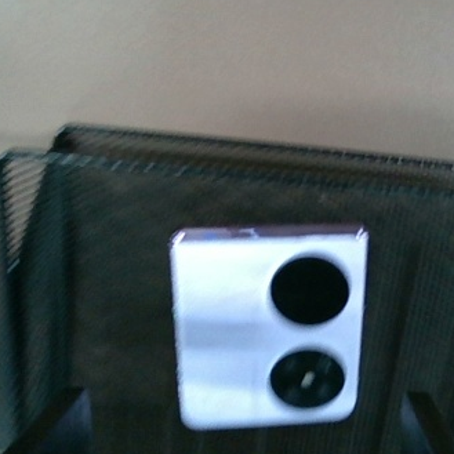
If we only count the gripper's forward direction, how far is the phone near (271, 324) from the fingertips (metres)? 0.05
